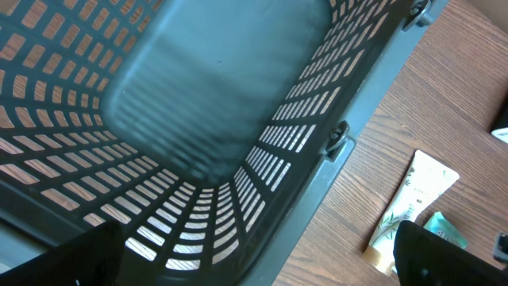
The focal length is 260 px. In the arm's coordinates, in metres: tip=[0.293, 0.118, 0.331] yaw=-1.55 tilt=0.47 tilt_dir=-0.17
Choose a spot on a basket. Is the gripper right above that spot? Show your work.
Basket: at (175, 134)
Going straight down, the gripper lands at: (235, 165)
Gap right in the image: about -0.094 m
Gap up in the image: about 0.048 m
Image right, in the arm's axes = (cos(yaw), sin(yaw)) = (cos(-1.55), sin(-1.55)) = (0.021, -1.000)
Image up, in the arm's axes = (-sin(yaw), cos(yaw)) = (1.000, 0.021)
Move = gap right * image right + gap up * image up = -0.094 * (0.021, -1.000) + 0.048 * (1.000, 0.021) = (0.046, 0.095) m
Target = tip + move = (0.293, 0.118) + (0.046, 0.095) = (0.339, 0.213) m
Length of the move = sqrt(0.046^2 + 0.095^2) = 0.106 m
Lined up (within 0.02 m)? 0.106 >= 0.02, so no
